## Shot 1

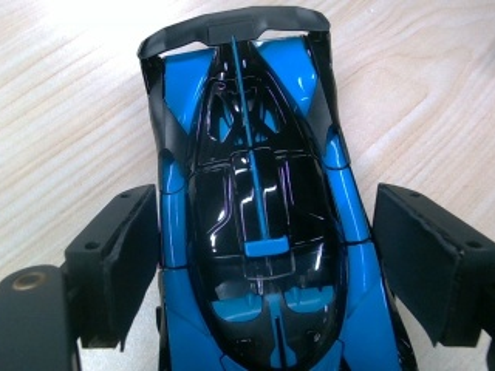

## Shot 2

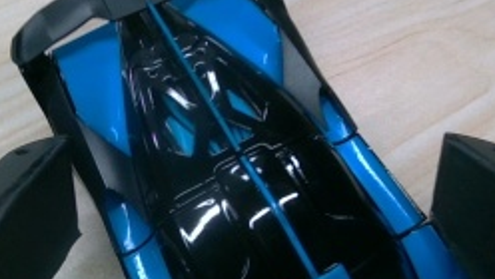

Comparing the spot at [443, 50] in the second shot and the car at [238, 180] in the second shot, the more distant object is the spot at [443, 50] in the second shot.
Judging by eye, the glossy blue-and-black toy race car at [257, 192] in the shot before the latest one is 3.4 inches from the camera.
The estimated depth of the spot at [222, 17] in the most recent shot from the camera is 3.7 inches.
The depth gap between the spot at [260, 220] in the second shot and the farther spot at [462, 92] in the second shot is 2.4 inches.
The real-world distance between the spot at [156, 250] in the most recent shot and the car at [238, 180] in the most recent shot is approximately 0.8 inches.
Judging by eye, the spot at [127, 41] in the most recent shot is 3.5 inches from the camera.
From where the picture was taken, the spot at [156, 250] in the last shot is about 3.2 inches away.
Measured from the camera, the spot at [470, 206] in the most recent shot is 3.3 inches away.
